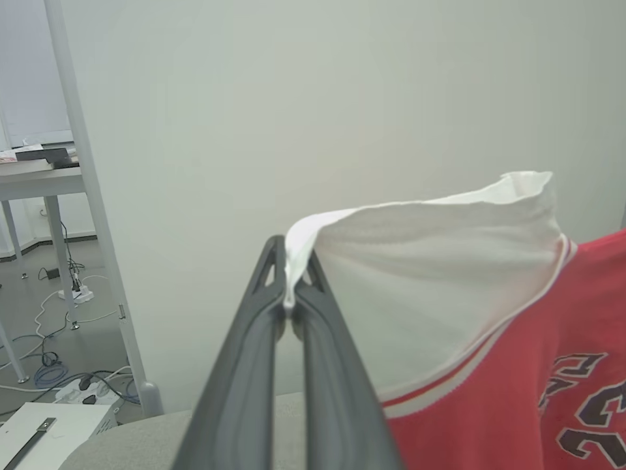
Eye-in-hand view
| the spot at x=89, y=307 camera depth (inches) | 61.5 |
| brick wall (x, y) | not in frame |
